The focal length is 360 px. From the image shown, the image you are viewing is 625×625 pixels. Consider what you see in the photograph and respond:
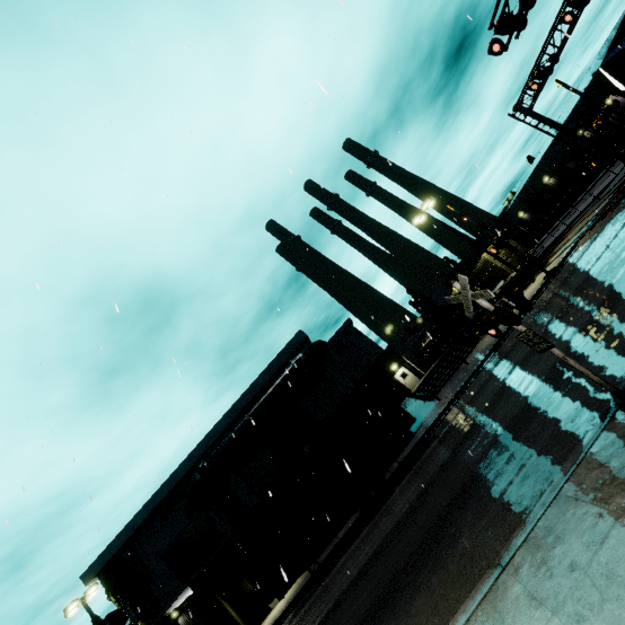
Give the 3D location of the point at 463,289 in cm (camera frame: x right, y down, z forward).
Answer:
(228, -33, 548)

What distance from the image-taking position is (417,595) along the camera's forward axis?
22.4ft

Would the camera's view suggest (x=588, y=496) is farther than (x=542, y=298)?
No

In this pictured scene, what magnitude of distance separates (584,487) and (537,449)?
2.83 m

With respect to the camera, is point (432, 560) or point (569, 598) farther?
point (432, 560)

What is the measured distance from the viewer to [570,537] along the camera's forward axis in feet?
13.0

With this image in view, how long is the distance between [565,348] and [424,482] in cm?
665

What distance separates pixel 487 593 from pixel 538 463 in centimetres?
292

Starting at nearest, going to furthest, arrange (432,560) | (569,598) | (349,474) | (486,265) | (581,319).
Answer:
(569,598), (432,560), (581,319), (349,474), (486,265)

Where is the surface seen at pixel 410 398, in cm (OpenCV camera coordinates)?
(860, 766, 3127)

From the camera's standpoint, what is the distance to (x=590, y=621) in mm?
2996

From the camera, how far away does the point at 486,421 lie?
11607mm

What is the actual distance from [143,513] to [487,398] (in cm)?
2301

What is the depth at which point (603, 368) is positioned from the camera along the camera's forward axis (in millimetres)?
7099

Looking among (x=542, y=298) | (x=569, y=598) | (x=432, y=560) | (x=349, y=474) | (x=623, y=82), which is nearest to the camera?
(x=569, y=598)

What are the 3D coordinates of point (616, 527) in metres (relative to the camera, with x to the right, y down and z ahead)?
(3.06, 2.17, 3.51)

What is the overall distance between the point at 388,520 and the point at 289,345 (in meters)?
14.6

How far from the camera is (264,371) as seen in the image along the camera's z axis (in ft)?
84.5

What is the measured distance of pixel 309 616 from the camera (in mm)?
13323

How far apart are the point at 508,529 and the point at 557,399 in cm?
347

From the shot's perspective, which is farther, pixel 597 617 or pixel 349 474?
pixel 349 474

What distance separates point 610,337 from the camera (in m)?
7.85

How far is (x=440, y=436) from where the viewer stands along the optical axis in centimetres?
1669
